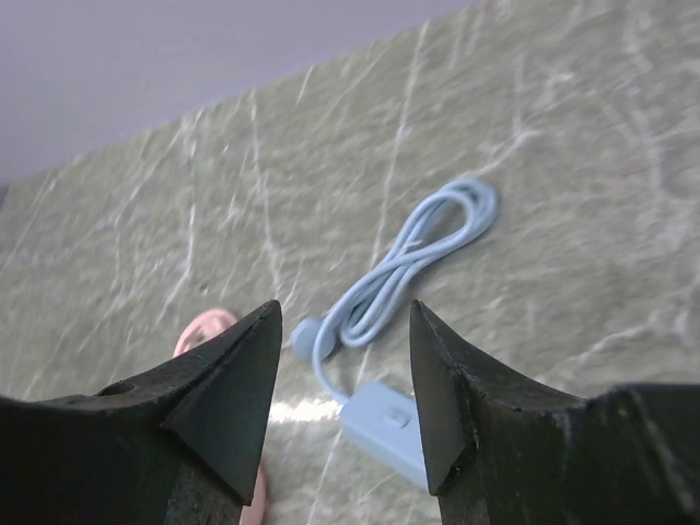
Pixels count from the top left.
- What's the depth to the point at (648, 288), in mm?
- roughly 302 mm
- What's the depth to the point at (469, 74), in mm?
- roughly 440 mm
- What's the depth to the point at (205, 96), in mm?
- roughly 603 mm
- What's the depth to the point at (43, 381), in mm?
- roughly 529 mm
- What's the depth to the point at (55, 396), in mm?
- roughly 509 mm
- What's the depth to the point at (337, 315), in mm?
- roughly 361 mm
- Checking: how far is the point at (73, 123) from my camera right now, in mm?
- roughly 651 mm
